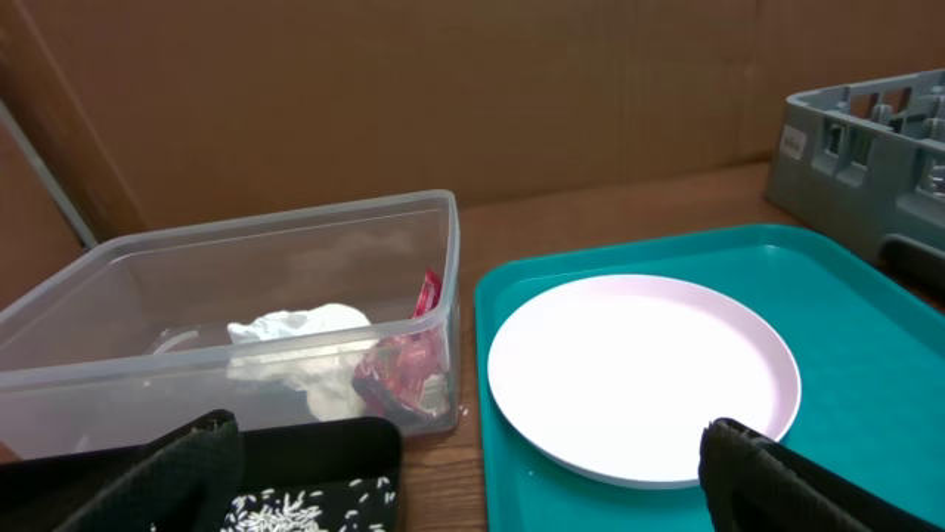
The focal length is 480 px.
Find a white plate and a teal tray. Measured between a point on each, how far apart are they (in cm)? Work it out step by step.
White plate: pixel (635, 355), depth ≈ 33.2 cm
Teal tray: pixel (861, 331), depth ≈ 32.5 cm
Offset in the image plane ≈ 15.4 cm
Depth offset = 33.2 − 32.5 = 0.7 cm
Straight-line distance = √(offset in the image plane² + depth offset²) = √(15.4² + 0.7²) = 15.4 cm
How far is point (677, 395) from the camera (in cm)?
29.8
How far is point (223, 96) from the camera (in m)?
0.567
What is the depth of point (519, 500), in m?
0.258
